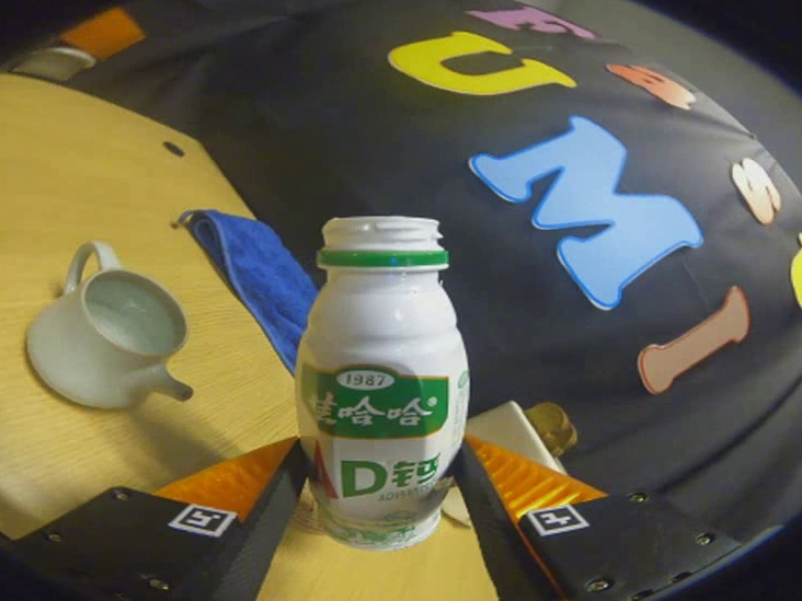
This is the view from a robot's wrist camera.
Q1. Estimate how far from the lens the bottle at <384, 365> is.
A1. Roughly 95 millimeters from the viewpoint.

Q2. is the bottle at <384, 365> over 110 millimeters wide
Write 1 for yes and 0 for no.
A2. 0

